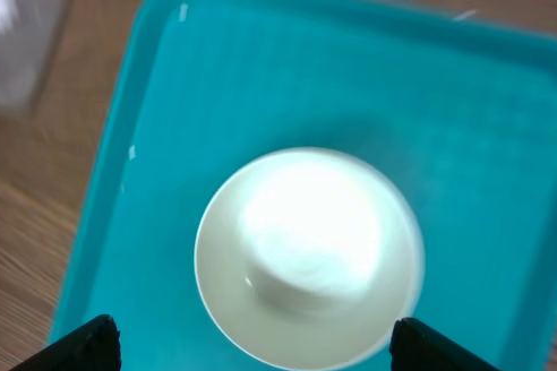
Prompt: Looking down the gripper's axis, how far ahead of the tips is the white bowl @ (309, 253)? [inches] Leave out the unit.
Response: 5.3

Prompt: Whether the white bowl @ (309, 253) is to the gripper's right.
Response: yes

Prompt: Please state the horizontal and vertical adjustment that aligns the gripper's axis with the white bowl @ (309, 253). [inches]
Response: 1.4 to the right; 2.4 down

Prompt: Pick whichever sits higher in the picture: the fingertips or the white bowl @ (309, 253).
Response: the white bowl @ (309, 253)

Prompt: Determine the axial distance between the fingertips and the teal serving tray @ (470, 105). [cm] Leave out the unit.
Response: 16.3

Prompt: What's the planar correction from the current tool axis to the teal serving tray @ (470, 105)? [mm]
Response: 134 to the right; 31 up

